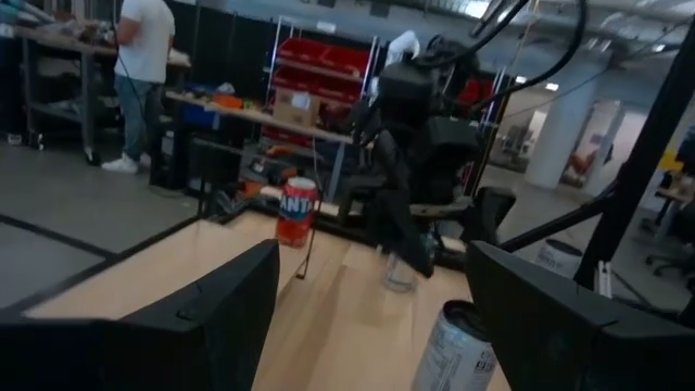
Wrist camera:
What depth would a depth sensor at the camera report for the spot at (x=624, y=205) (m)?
0.65 m.
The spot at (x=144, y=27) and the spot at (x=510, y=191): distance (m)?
3.06 m.
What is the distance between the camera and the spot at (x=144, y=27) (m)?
2.58 m.
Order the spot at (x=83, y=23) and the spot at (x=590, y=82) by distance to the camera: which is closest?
The spot at (x=83, y=23).
